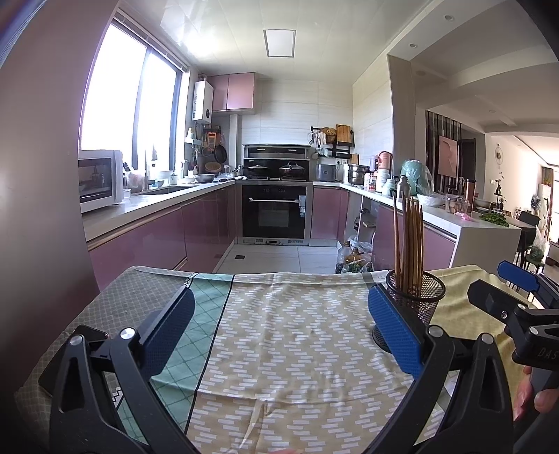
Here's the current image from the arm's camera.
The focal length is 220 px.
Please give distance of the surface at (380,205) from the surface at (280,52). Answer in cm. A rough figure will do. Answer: Estimated: 197 centimetres.
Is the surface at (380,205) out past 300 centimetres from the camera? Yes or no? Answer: no
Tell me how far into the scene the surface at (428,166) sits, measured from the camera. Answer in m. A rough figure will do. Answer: It's 2.89 metres away.
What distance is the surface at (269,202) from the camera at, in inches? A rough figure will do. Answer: Close to 99 inches.
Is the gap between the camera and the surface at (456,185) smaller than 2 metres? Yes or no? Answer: no
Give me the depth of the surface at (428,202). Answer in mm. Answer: It's about 1017 millimetres away.
